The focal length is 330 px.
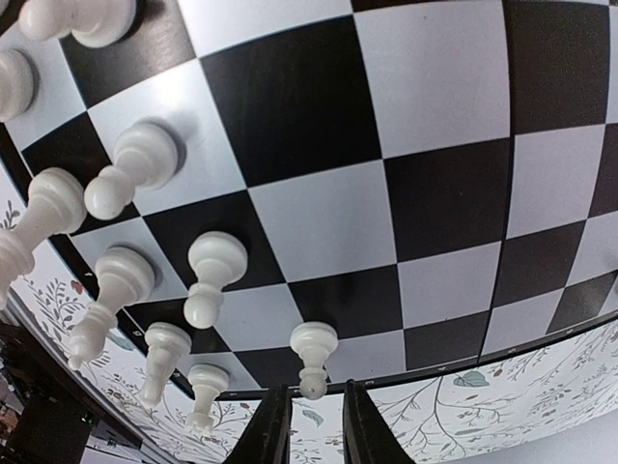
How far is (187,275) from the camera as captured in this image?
9.3 cm

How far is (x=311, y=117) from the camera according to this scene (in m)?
0.065

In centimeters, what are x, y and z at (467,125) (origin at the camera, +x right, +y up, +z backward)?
(3.5, 2.3, -6.4)

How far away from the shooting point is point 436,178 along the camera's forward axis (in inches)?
2.85

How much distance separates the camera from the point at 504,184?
73 mm

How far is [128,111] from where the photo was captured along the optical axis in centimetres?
6.3

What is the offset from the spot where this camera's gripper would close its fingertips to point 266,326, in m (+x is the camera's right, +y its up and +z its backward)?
(-0.016, 0.020, -0.012)

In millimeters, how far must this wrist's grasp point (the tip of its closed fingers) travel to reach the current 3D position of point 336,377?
35

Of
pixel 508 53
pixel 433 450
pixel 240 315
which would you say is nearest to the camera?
pixel 508 53

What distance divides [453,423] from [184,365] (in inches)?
8.12

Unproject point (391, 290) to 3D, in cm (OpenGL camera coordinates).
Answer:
(2.4, -1.8, -9.4)

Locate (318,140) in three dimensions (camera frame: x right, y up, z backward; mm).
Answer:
(2, 19, -68)

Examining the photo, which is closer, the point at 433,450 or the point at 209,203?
the point at 209,203

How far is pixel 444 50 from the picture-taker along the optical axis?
5.5 cm

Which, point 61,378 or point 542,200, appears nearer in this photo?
point 542,200

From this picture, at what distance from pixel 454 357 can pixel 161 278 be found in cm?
11.3

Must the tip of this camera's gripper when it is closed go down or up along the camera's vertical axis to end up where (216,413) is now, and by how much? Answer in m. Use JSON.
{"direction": "down", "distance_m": 0.072}

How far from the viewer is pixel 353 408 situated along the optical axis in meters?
0.078

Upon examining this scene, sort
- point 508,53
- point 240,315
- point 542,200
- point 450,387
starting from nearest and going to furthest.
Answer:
1. point 508,53
2. point 542,200
3. point 240,315
4. point 450,387

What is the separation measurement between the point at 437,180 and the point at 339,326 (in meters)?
0.057

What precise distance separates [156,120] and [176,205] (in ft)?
0.073

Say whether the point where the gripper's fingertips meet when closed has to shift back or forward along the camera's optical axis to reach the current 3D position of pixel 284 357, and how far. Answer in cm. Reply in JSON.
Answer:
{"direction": "forward", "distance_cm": 2.4}

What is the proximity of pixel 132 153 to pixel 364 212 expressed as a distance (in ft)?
0.178

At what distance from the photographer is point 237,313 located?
10.2 cm

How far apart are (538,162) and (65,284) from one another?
0.612 feet

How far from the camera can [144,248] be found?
8.7 cm
